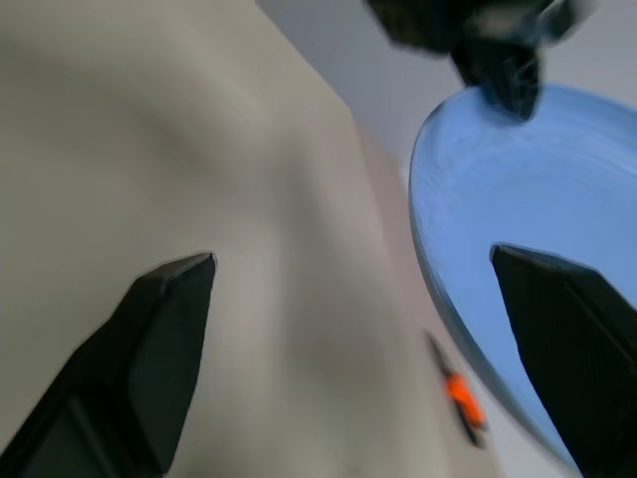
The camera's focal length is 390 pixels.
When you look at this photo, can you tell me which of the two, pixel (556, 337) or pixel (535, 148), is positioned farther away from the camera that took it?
pixel (535, 148)
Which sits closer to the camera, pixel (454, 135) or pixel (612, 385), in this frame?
pixel (612, 385)
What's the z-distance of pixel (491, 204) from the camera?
19.8 centimeters
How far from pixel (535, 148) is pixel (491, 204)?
5.8 centimeters
